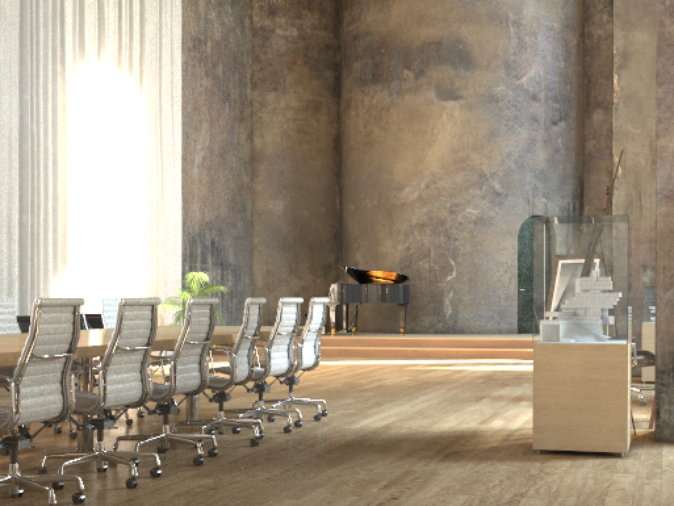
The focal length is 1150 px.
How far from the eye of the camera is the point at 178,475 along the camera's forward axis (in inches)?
258

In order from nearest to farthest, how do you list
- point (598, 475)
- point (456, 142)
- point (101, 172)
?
point (598, 475)
point (101, 172)
point (456, 142)

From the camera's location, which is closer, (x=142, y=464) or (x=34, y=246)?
(x=142, y=464)

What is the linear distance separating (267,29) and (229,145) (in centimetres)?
294

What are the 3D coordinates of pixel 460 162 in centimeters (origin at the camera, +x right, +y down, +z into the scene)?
(234, -171, 2226)

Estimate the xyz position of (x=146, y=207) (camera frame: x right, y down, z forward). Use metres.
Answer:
(-3.01, -0.72, 18.18)

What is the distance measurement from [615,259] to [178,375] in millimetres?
47563

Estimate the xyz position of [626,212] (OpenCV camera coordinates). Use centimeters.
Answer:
(371, -51, 1509)

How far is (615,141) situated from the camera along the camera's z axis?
15158 mm

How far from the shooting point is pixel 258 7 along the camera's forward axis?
23.8 meters

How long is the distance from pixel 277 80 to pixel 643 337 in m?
12.0

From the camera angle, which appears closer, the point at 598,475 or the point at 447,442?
the point at 598,475

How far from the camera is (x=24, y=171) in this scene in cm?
1481

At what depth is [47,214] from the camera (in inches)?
604

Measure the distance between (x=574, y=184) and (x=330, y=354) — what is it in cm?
644

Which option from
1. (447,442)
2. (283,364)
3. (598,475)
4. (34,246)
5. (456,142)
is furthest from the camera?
(456,142)

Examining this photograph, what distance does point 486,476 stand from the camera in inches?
258

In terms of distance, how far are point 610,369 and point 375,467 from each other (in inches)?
66.2

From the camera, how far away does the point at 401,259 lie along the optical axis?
2261 centimetres

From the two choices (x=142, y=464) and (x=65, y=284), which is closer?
(x=142, y=464)

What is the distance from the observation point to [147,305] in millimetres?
6387

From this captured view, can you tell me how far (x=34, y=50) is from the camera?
49.4 ft

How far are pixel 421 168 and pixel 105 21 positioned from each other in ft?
25.1
